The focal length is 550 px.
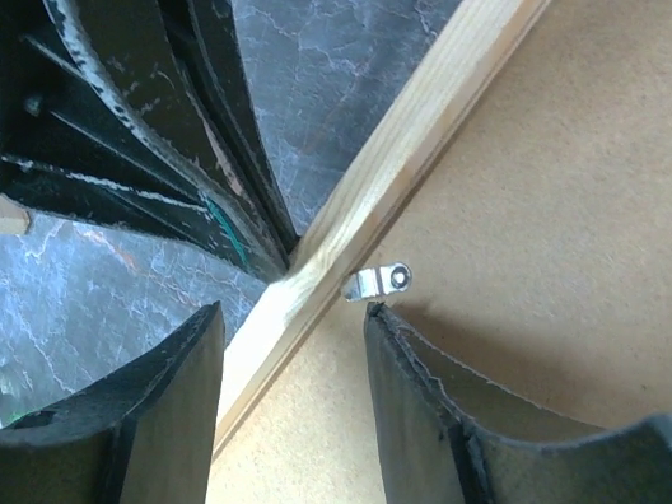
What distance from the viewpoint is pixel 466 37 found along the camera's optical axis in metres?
0.133

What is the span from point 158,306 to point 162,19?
0.156 m

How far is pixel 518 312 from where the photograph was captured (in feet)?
0.434

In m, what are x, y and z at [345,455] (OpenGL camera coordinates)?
(0.003, -0.059, -0.159)

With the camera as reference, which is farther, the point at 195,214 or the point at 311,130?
the point at 311,130

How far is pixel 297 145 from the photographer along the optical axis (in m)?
0.191

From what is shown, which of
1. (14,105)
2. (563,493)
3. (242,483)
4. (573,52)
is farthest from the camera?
(242,483)

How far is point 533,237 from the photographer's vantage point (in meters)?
0.131

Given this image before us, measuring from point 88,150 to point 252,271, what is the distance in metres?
0.057

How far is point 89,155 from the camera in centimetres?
12.5

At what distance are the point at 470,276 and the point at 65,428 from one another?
10.1 centimetres

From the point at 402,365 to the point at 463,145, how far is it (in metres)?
0.068

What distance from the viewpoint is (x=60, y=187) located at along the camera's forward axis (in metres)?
0.139

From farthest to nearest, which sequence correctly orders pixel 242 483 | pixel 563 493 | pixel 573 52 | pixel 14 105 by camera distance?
pixel 242 483 > pixel 573 52 > pixel 14 105 > pixel 563 493

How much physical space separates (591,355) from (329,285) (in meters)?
0.069

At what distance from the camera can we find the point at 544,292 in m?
0.129

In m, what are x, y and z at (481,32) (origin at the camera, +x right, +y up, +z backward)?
(0.034, 0.051, -0.131)

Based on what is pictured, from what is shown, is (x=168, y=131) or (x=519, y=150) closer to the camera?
(x=168, y=131)

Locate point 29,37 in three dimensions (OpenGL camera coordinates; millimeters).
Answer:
(-51, 36, -88)

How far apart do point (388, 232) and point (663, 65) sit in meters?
0.073

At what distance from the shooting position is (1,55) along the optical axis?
0.085m

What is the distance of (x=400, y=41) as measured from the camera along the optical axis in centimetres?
16.8

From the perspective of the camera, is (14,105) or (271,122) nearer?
(14,105)
